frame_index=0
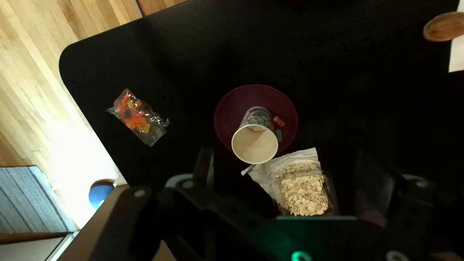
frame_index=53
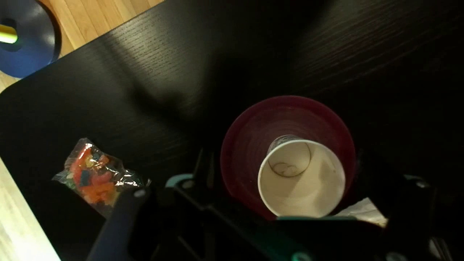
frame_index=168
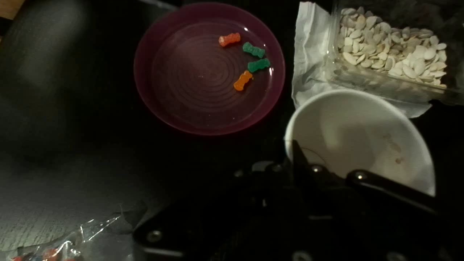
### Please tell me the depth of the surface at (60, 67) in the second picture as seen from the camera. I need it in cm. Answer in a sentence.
The picture puts the surface at (60, 67) in the second picture at a depth of 39.6 cm.

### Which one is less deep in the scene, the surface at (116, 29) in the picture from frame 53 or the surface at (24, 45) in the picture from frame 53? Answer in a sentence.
Of the surface at (116, 29) in the picture from frame 53 and the surface at (24, 45) in the picture from frame 53, the camera is closer to the surface at (116, 29) in the picture from frame 53.

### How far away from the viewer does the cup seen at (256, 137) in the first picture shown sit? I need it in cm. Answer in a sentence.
The distance between the camera and the cup seen at (256, 137) in the first picture shown comes out to 59.1 cm.

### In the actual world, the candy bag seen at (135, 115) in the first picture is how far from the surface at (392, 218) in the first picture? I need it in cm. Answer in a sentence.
A straight line from the candy bag seen at (135, 115) in the first picture to the surface at (392, 218) in the first picture would be 61.1 cm long.

